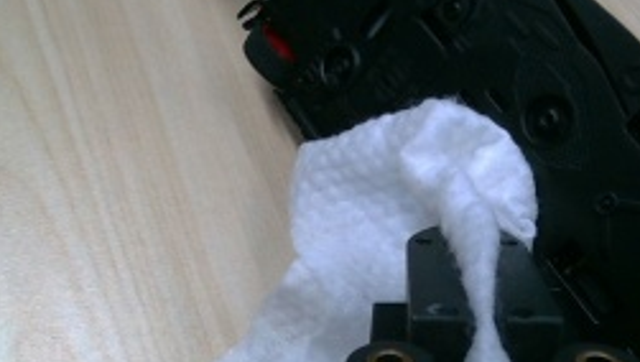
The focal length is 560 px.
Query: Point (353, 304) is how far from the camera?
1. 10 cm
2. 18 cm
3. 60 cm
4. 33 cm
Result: 1.
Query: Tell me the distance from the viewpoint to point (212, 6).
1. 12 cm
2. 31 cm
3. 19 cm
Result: 3.
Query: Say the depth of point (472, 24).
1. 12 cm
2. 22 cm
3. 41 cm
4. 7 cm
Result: 1.
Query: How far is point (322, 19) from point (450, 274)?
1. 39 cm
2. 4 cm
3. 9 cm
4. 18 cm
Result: 3.
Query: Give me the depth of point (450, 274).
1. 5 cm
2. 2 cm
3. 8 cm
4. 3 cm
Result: 3.
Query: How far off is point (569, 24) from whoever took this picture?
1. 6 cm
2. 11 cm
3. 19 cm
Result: 2.
